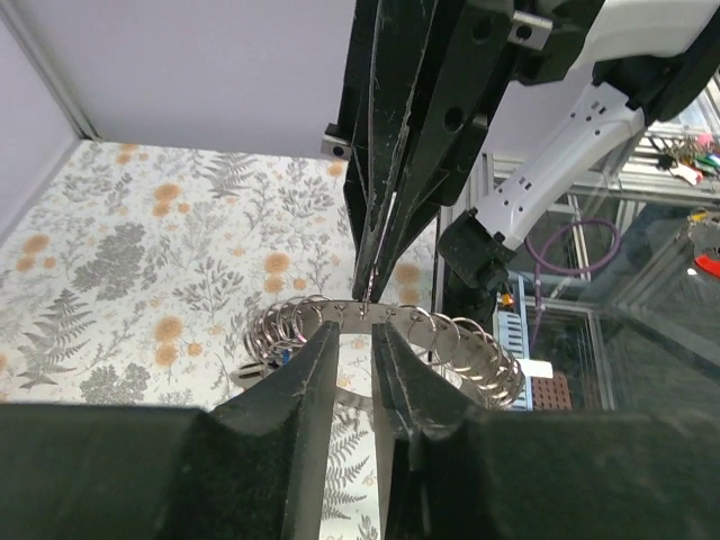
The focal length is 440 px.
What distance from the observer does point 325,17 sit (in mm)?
654

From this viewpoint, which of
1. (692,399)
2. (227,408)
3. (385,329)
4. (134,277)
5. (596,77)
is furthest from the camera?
(134,277)

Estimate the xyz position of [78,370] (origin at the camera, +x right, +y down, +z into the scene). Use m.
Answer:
(-0.384, 0.128, 0.584)

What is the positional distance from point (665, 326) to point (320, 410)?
700 mm

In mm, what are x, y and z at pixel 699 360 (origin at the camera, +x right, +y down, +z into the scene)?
(461, 116, 591)

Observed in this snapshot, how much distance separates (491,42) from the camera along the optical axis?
162 mm

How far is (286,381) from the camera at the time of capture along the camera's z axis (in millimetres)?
90

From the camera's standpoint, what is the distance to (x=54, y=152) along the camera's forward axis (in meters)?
0.832

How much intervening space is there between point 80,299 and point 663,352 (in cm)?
84.3

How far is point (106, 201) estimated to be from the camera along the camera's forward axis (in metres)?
0.761

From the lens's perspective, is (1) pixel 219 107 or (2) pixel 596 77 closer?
(2) pixel 596 77

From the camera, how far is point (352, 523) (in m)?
0.479

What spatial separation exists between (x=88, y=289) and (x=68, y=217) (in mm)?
172

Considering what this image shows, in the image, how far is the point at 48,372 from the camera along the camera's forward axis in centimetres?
58.2

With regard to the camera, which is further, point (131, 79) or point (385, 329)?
point (131, 79)

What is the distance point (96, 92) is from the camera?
822 mm

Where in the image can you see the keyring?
[473, 350]

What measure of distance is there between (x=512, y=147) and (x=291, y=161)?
0.413m
